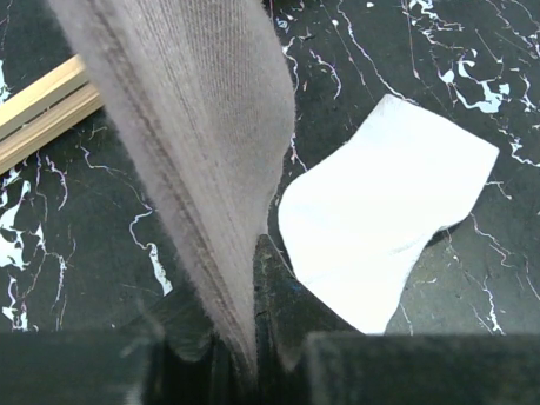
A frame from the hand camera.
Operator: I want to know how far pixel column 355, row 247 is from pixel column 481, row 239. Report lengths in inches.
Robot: 2.8
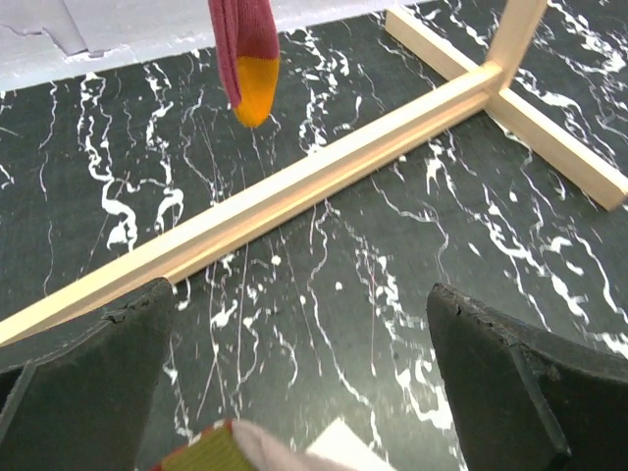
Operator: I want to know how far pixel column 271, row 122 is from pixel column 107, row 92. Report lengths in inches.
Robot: 6.5
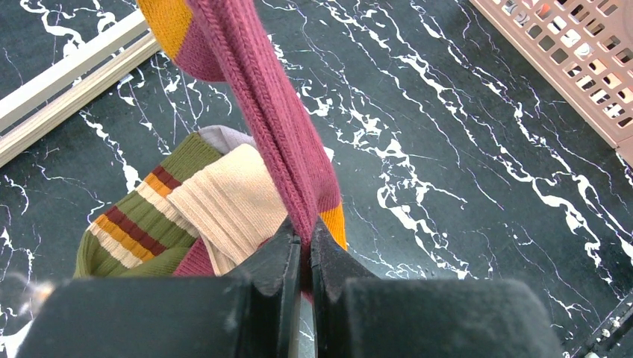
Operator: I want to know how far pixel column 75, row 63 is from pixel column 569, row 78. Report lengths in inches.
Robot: 19.9
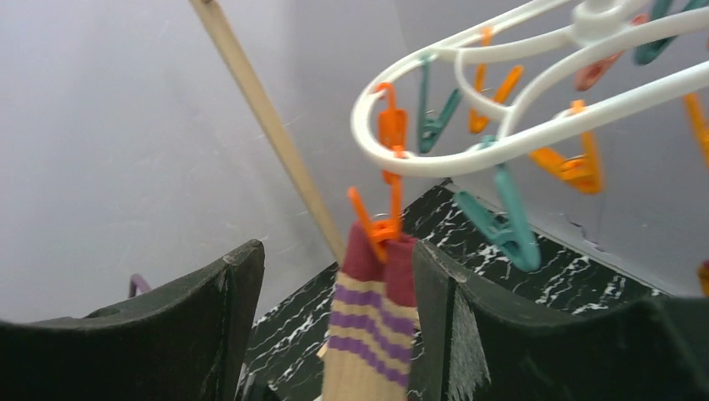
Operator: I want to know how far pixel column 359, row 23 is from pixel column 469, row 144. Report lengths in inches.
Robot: 12.9
